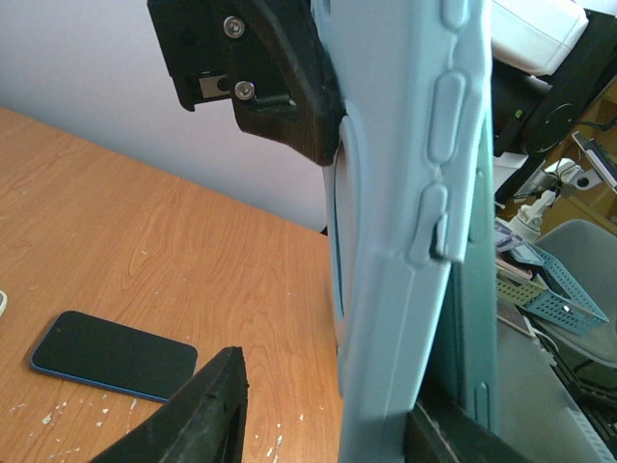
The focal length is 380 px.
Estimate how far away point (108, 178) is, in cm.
61.6
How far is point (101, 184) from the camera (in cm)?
59.4
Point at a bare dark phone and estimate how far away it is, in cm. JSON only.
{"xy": [89, 349], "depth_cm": 36.7}
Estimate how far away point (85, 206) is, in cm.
53.8
